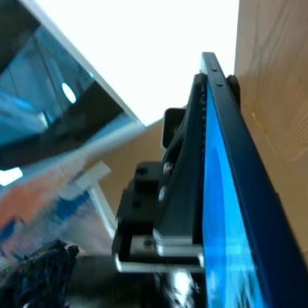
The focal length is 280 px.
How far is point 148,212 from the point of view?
15.6 centimetres

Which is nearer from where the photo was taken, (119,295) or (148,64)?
(119,295)

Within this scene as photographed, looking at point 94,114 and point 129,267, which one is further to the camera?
point 94,114

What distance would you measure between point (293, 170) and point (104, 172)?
0.616 meters

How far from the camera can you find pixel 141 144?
96.8cm

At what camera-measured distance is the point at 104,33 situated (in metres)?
0.550

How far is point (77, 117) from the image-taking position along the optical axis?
3.258 feet

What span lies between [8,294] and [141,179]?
10.4 centimetres

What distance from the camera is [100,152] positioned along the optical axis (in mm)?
992

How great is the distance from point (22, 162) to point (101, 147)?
0.859 ft

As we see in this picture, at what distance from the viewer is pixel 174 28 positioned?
59.8 centimetres

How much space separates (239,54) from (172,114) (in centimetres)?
63.0

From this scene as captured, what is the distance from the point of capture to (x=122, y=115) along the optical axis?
38.66 inches

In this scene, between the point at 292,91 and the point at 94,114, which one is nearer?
the point at 292,91

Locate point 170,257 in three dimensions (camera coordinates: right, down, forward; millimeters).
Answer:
(8, 50, 135)

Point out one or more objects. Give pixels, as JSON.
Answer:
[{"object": "phone", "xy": [226, 197]}]

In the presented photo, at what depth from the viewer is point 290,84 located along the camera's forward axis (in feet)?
1.783

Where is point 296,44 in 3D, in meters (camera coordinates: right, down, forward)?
(0.246, -0.190, 0.447)
